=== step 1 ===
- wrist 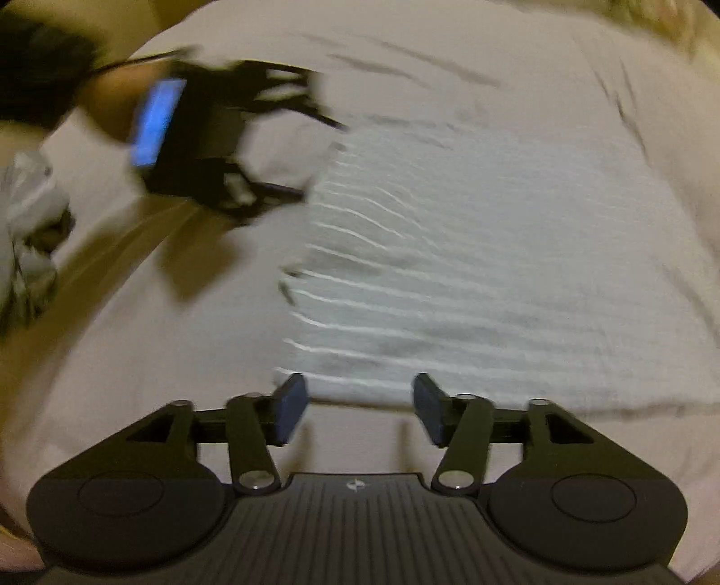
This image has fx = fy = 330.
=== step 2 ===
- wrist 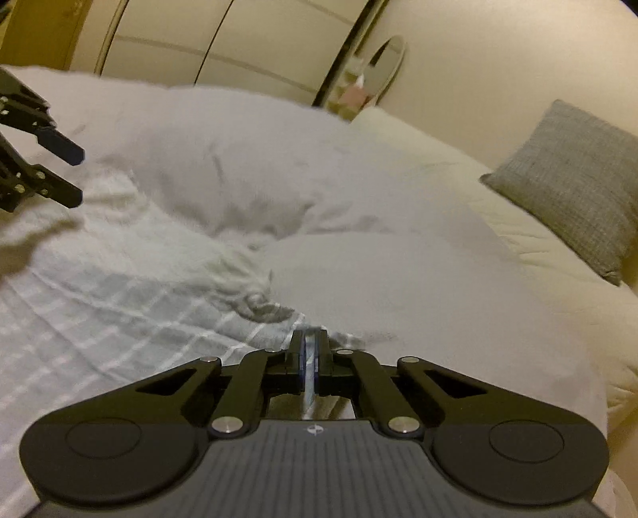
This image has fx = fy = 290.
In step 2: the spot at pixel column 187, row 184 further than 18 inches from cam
no
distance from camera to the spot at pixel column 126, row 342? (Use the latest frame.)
5.4 inches
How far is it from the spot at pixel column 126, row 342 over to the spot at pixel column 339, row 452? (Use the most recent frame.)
5.6 inches
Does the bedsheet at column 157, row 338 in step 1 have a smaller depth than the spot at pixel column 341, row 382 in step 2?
no
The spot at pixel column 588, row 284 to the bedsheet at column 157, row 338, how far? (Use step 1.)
16.6 inches
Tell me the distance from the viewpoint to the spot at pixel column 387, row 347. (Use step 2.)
7.1 inches
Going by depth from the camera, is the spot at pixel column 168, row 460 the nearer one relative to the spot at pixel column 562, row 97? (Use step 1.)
yes
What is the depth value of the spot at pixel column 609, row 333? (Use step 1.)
9.6 inches
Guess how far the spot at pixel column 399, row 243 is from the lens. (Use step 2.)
13.6 inches
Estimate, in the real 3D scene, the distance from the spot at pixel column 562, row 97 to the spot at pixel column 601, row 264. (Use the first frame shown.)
14.6 inches
